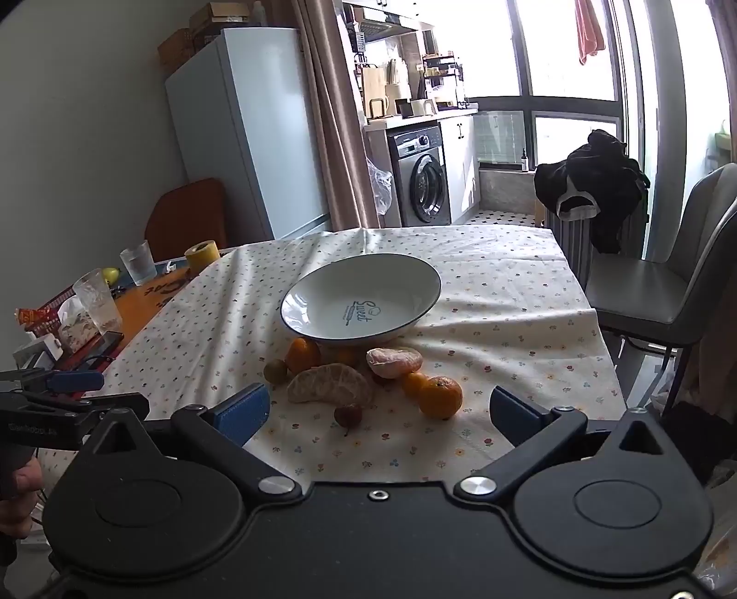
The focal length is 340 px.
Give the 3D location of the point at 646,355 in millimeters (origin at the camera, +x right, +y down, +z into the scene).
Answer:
(1194, 226, 1176)

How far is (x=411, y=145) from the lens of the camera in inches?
70.87

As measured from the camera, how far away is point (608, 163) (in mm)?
930

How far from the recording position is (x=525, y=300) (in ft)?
1.357

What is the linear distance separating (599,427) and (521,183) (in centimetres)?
283.9

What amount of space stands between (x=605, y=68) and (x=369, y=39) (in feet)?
5.950

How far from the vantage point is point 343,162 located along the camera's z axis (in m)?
1.341

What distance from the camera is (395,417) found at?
29.8cm

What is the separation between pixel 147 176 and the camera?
46.04 inches

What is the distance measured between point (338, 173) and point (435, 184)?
933mm

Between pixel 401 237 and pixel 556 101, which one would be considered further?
pixel 556 101

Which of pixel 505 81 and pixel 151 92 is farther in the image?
pixel 505 81

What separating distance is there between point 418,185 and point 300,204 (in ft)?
2.899

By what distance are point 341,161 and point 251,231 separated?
0.470m

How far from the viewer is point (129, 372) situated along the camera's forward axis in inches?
16.31

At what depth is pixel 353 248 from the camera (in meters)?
0.643

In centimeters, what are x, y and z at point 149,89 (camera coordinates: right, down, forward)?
(-100.3, -94.2, 102.4)

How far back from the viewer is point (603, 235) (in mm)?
1045

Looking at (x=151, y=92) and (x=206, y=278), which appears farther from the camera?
(x=151, y=92)

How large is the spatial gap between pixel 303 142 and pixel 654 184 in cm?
136.7

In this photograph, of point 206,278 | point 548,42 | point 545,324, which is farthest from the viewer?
point 548,42

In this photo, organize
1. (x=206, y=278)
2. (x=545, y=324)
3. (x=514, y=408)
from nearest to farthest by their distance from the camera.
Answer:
(x=514, y=408)
(x=545, y=324)
(x=206, y=278)

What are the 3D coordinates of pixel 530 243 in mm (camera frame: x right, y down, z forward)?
(265, -106, 550)
